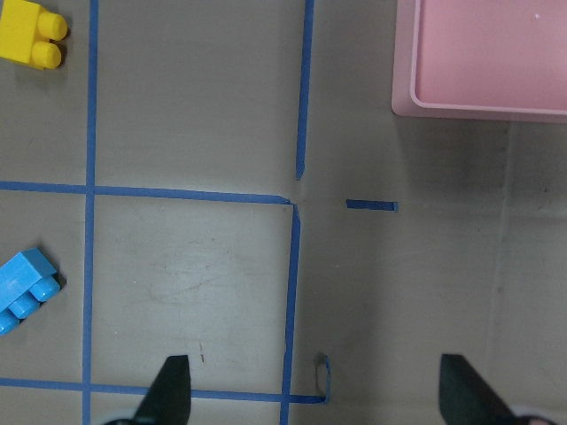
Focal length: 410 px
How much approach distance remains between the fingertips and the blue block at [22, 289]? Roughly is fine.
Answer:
approx. 0.28 metres
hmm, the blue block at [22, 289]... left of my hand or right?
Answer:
left
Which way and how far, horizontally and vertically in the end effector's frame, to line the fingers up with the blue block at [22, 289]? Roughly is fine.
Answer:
0.30 metres left / 0.06 metres down
